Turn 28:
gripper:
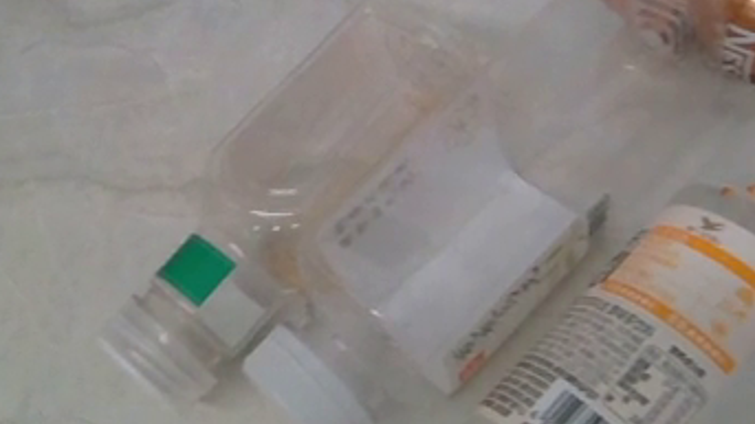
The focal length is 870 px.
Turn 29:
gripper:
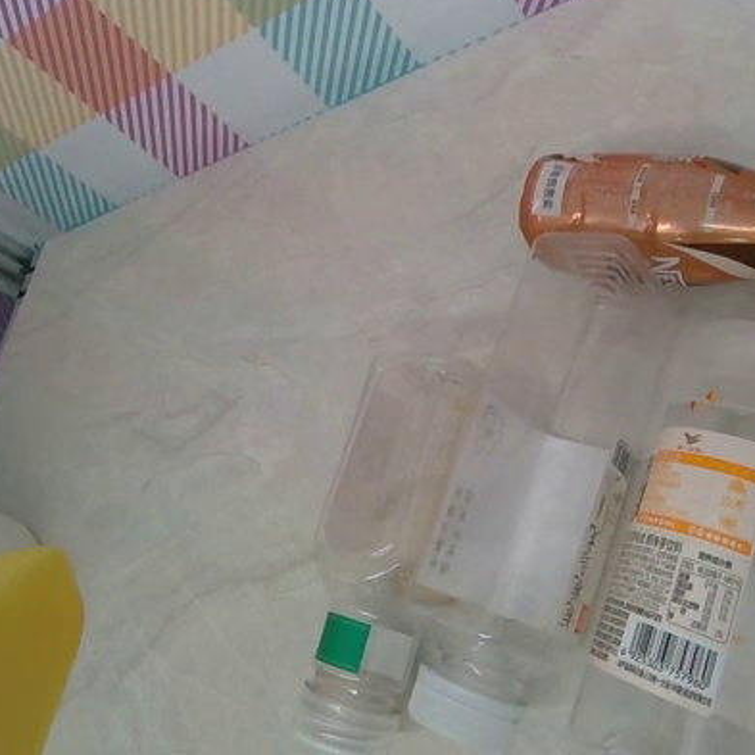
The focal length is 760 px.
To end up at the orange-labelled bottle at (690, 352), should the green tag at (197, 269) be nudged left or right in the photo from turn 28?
right
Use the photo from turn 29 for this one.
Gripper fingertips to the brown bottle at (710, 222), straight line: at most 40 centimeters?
yes
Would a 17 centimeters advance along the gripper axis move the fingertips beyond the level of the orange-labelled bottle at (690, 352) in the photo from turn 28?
yes
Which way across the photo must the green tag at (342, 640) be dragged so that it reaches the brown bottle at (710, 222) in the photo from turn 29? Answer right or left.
right
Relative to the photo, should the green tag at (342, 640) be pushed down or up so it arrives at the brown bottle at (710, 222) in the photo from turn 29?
up
